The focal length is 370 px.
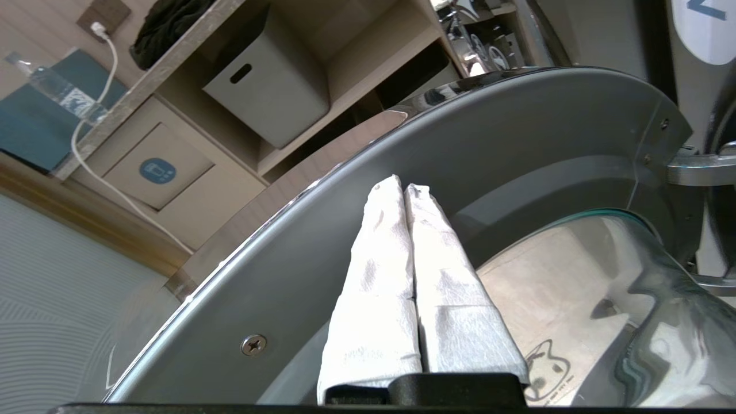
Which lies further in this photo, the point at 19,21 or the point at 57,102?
the point at 19,21

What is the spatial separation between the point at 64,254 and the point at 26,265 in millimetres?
95

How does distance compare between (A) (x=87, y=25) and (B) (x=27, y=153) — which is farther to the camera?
(A) (x=87, y=25)

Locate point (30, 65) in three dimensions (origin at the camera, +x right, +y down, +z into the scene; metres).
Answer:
(-0.864, -0.379, 0.956)

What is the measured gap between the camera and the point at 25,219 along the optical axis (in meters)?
1.047

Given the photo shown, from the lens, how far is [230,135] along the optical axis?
3.867 ft

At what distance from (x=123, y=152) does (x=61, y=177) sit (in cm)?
19.4

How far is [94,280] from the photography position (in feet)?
3.659

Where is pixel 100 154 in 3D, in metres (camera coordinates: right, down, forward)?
(-0.774, -0.169, 1.078)

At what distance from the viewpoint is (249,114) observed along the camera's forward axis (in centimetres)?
110.5

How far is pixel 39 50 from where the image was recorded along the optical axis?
1.297 metres

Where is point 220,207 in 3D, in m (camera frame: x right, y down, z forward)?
(-0.499, -0.017, 1.271)

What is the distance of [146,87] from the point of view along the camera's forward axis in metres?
0.990

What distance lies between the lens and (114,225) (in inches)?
48.27

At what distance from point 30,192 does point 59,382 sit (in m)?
0.549

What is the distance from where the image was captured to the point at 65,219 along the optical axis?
1.122 m

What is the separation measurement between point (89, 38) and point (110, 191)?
0.602 metres

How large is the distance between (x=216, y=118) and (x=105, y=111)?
294 mm

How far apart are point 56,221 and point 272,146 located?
0.677m

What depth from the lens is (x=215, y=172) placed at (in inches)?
46.44
